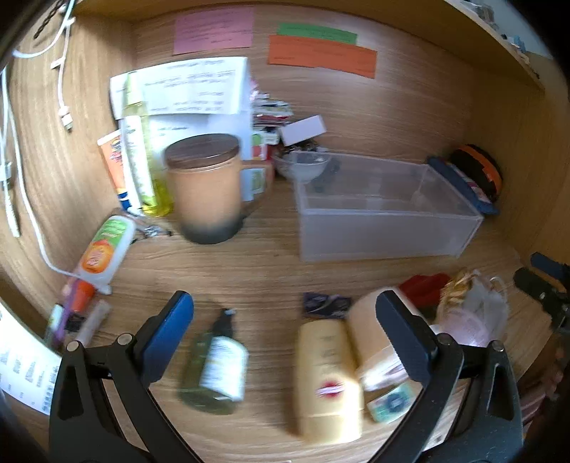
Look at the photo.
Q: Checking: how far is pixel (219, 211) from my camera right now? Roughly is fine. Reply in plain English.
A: 231 millimeters, roughly.
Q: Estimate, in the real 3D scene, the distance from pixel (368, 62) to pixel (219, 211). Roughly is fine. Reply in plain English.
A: approx 392 millimeters
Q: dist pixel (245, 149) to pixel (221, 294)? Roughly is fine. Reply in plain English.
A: 198 millimeters
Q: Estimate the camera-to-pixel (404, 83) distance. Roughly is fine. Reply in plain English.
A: Approximately 332 millimeters.
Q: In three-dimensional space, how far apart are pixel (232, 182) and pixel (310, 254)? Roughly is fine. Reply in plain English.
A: Straight line: 115 millimeters.
